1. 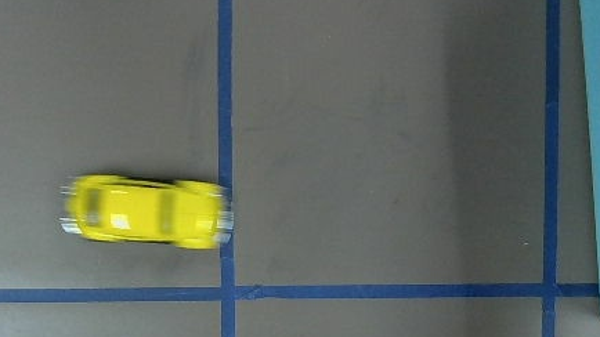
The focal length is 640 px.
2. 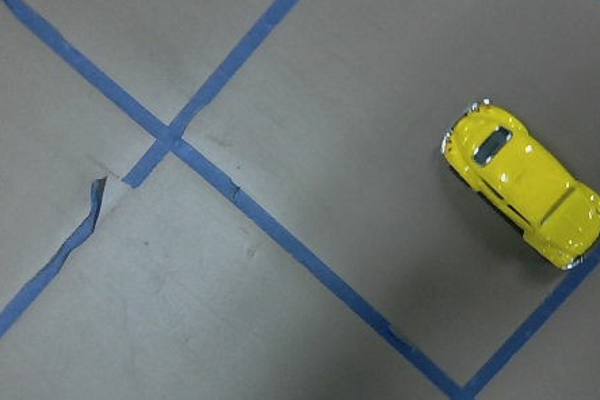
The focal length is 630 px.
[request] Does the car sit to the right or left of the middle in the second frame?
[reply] right
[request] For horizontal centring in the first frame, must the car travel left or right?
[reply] right
